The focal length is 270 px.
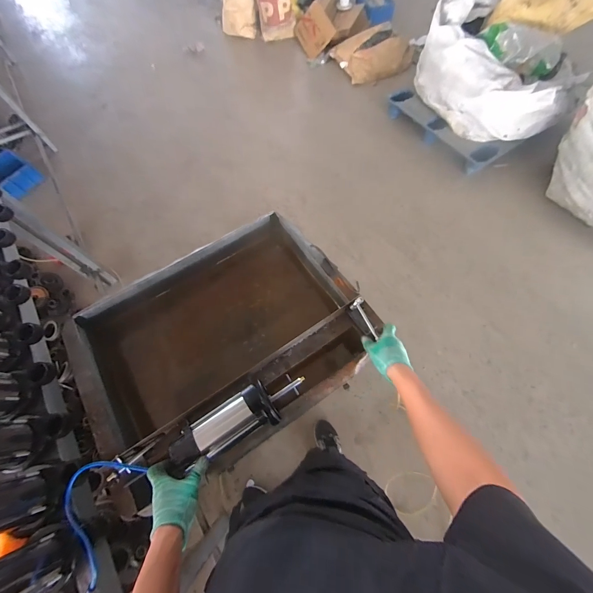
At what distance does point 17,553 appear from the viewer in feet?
1.63

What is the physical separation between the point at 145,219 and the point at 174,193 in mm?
269

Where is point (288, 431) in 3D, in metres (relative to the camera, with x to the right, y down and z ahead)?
(-0.037, 0.653, 1.334)

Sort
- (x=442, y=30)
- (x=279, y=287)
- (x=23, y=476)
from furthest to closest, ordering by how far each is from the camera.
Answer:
(x=442, y=30) > (x=279, y=287) > (x=23, y=476)

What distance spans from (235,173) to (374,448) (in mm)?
1992

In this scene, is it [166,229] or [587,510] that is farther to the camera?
[166,229]

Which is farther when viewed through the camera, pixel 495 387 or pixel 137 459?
pixel 495 387

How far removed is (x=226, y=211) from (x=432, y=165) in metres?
1.54

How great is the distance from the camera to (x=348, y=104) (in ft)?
7.53

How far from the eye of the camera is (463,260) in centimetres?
166.1

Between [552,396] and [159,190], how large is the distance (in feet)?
8.40

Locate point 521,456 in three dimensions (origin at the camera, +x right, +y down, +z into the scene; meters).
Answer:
(1.023, 0.729, 1.248)

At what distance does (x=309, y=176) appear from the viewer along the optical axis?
2070 mm

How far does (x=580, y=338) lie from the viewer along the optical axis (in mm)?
1372

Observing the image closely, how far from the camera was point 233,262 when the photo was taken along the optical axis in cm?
102.7

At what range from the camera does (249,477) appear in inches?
50.67

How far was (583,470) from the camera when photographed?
1.20m

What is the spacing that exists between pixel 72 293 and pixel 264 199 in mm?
1327

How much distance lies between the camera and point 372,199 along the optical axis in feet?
6.54

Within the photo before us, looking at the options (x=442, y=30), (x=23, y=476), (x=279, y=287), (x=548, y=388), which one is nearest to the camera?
(x=23, y=476)

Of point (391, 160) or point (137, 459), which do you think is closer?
point (137, 459)

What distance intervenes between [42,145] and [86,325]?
1974 millimetres

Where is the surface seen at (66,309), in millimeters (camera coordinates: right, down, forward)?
(-1382, 77, 1649)
